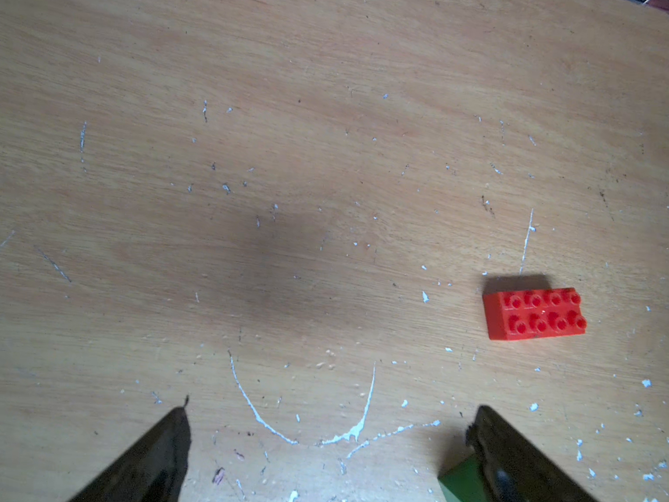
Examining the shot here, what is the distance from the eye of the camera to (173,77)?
0.227 m

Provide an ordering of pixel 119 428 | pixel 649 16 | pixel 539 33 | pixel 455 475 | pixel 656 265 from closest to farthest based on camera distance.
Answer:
pixel 119 428
pixel 455 475
pixel 656 265
pixel 539 33
pixel 649 16

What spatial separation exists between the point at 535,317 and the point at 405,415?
0.371ft

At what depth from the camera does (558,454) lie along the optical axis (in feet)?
0.709

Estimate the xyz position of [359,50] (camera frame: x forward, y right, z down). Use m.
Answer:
(0.266, 0.022, -0.168)

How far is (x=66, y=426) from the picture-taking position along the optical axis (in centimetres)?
16.6

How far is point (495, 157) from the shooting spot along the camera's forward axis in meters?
0.265

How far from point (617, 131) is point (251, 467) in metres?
0.423

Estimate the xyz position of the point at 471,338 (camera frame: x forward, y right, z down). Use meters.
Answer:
(0.223, 0.102, 0.061)

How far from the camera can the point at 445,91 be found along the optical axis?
0.273 meters

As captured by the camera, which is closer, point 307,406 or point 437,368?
point 307,406

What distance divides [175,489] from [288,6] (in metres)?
0.323

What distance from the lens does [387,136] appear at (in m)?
0.251

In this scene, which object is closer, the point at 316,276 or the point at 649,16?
the point at 316,276

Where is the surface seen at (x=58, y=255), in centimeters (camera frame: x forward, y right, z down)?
(18.5, -17.9, 0.3)

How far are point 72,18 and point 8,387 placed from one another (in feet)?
0.818

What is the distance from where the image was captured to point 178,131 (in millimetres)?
218

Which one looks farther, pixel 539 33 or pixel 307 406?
pixel 539 33

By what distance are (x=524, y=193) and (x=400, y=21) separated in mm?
188

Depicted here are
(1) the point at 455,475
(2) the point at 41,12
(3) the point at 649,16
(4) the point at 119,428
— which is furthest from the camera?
(3) the point at 649,16

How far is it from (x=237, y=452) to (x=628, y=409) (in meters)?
0.293

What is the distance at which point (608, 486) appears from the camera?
217 millimetres

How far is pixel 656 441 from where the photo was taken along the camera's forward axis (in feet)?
0.767
